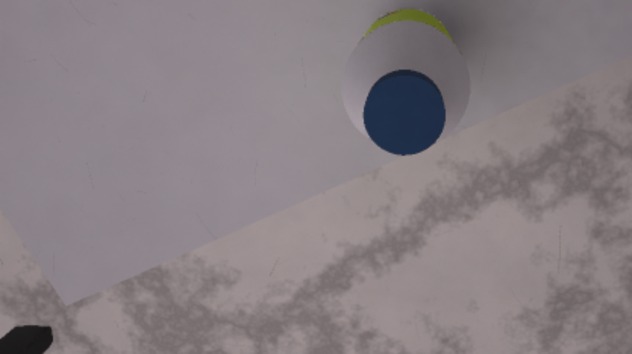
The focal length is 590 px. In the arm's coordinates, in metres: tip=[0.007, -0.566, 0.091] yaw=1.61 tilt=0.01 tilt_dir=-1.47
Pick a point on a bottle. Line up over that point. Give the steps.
Bottle: at (405, 94)
Spot straight below the gripper: (380, 135)
Error right in the image: about 0.011 m
Error up in the image: about 0.025 m
Image right, in the arm's axes = (cos(yaw), sin(yaw)) = (cos(1.61), sin(1.61)) = (-0.039, 0.999)
Image up, in the arm's axes = (-sin(yaw), cos(yaw)) = (-0.999, -0.039)
Move = error right * image right + error up * image up = 0.011 * (-0.039, 0.999) + 0.025 * (-0.999, -0.039) = (-0.025, 0.010) m
New position = tip + move = (0.007, -0.566) + (-0.025, 0.010) = (-0.018, -0.556) m
Length of the move = sqrt((-0.025)^2 + 0.010^2) = 0.027 m
Lined up to begin with (within 0.02 m)? 0.027 >= 0.02, so no
